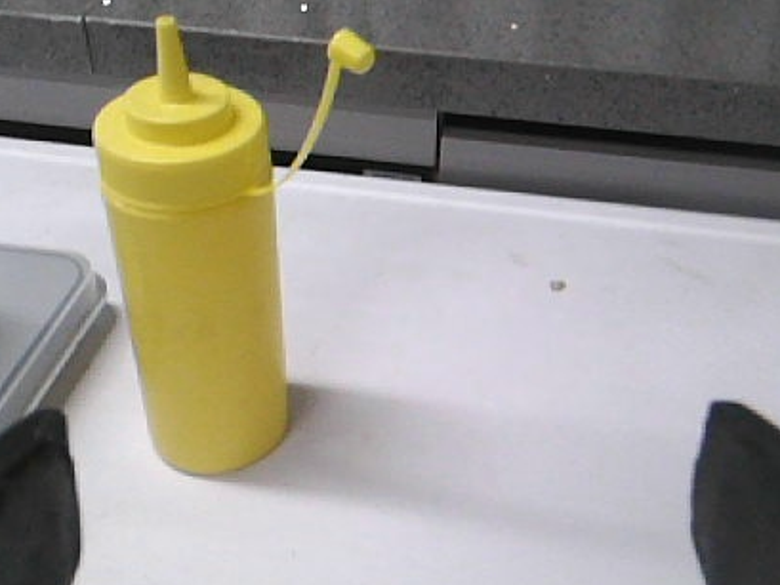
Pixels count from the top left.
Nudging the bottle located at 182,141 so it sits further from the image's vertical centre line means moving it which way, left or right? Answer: left
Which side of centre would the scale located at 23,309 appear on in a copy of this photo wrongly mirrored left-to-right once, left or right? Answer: right
